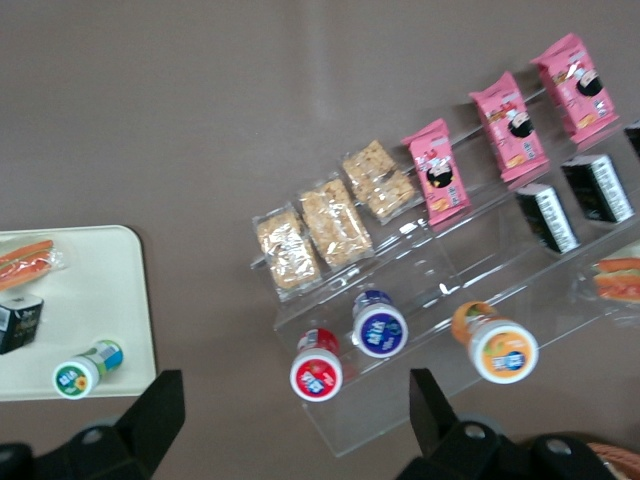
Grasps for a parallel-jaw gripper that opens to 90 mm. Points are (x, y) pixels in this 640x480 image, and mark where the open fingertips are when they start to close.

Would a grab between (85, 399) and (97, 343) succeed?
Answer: Yes

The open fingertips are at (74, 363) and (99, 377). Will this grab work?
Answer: No

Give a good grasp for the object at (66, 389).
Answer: [[70, 349], [103, 390]]

